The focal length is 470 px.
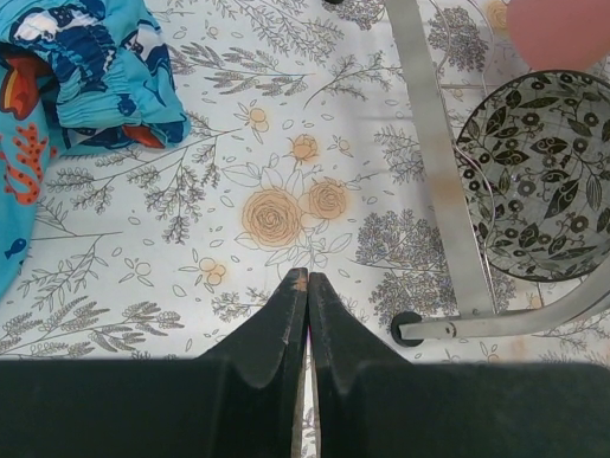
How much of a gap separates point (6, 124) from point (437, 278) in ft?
0.904

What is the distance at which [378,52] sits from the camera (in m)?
0.358

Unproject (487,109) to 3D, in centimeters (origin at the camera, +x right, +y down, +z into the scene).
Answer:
(11.2, -7.3, 28.1)

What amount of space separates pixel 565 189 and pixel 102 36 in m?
0.279

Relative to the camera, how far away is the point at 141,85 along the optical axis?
25.7 centimetres

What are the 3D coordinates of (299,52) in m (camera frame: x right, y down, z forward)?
(-0.004, -0.128, 0.336)

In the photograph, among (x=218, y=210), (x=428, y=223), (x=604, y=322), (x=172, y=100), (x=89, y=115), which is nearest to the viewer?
(x=89, y=115)

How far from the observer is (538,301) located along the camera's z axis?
13.85 inches

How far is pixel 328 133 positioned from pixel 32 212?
0.191 m

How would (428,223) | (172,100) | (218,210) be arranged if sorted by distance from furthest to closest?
(428,223) > (218,210) > (172,100)

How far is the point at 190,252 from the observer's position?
0.926 ft

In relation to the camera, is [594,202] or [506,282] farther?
[506,282]

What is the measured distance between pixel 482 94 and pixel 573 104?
0.404ft

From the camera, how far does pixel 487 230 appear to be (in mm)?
298

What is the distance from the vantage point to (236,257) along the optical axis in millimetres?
290

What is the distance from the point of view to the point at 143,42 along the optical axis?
278mm

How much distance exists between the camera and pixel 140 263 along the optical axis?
0.894 ft

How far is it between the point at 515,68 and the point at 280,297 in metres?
0.376

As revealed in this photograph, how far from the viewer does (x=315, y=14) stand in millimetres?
348

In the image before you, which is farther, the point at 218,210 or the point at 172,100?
the point at 218,210

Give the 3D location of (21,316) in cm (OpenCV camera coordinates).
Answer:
(-15.1, 4.7, 24.9)

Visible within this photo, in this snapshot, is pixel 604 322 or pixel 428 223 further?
pixel 604 322

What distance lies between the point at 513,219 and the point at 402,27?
0.475 ft
